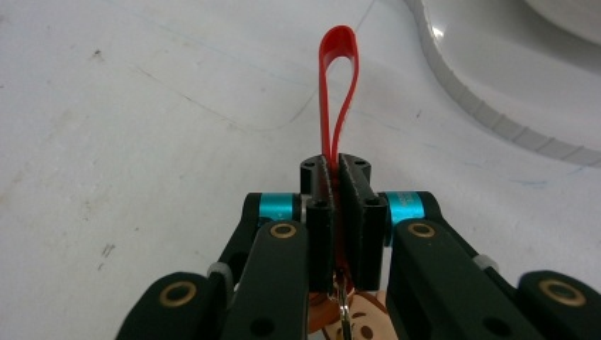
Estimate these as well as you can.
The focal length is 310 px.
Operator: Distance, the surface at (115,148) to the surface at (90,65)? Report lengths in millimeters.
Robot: It's about 76 millimeters.
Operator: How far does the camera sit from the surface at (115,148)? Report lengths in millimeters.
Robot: 193 millimeters or so.
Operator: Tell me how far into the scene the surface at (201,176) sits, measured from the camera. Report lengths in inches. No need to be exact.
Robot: The surface at (201,176) sits about 7 inches away.
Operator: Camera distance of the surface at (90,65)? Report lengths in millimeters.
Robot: Estimated at 221 millimeters.
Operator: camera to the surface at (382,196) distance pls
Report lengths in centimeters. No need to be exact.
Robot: Roughly 9 centimeters from the viewpoint.
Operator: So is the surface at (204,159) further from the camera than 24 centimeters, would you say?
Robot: no
